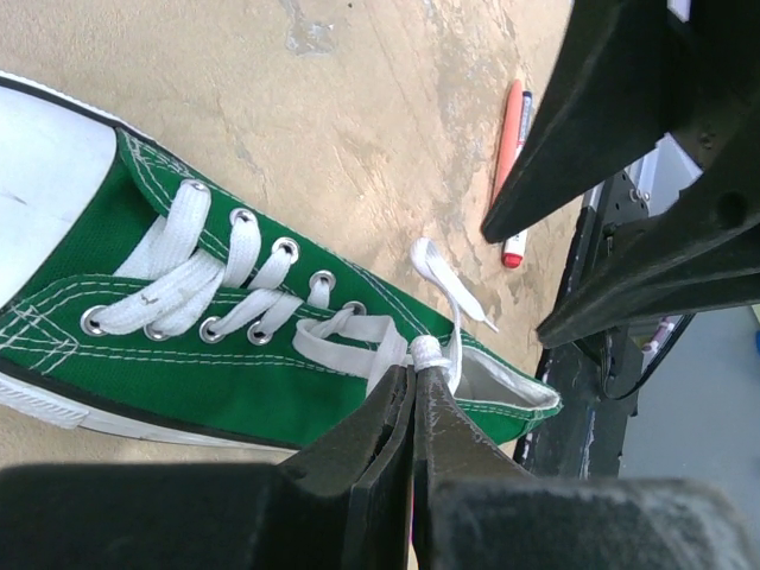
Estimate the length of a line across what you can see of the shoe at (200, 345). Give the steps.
Real size ≈ 8.3 cm
Endpoints: (163, 440), (255, 211)
Apparent size = sqrt((255 - 163)^2 + (440 - 211)^2) = 247 px
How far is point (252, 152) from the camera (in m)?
0.230
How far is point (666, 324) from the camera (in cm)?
49.9
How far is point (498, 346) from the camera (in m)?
0.333
